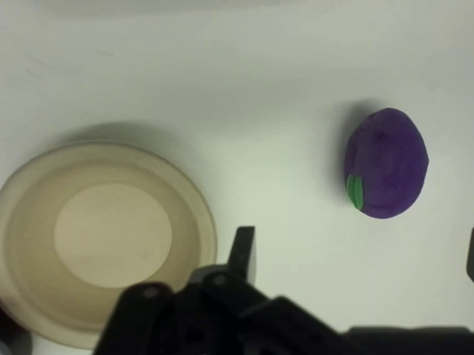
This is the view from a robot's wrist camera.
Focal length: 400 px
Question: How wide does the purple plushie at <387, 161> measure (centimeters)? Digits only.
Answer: 6.5

